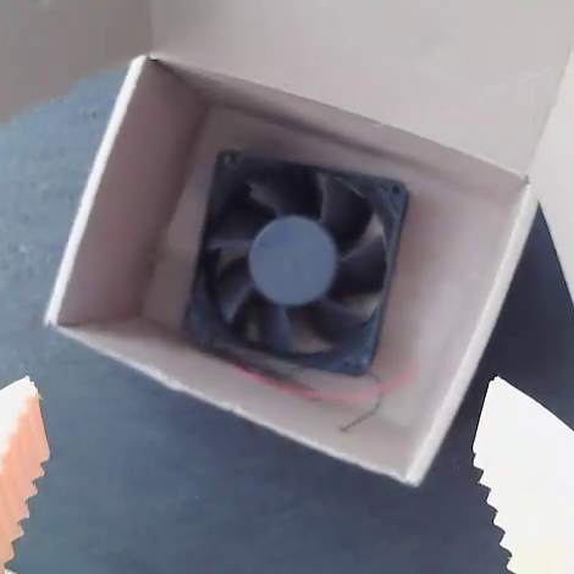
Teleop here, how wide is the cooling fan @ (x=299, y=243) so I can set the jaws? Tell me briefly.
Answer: Probably around 91 millimetres.
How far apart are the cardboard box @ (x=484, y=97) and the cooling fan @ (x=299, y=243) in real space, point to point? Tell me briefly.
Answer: Roughly 124 millimetres in a straight line.
